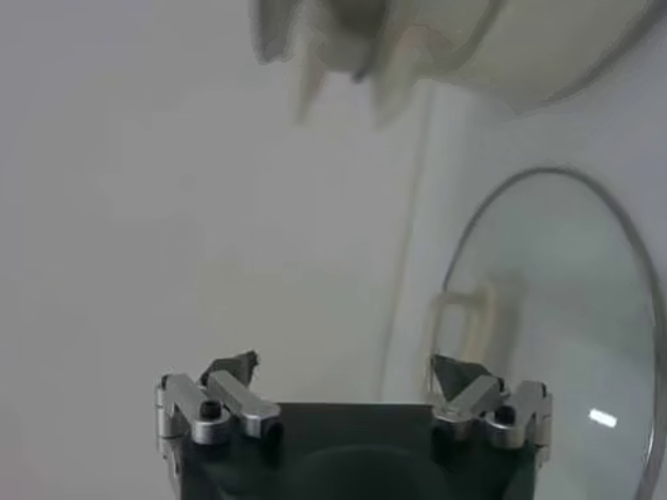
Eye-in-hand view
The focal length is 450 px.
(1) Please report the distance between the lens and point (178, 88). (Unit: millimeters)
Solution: 621
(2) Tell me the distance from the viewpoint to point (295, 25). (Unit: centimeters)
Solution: 23.7
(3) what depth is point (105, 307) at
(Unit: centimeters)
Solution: 63.5
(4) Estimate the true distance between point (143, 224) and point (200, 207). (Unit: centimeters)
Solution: 8.5
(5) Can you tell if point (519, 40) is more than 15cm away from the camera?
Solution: Yep
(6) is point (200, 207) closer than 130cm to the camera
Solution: Yep
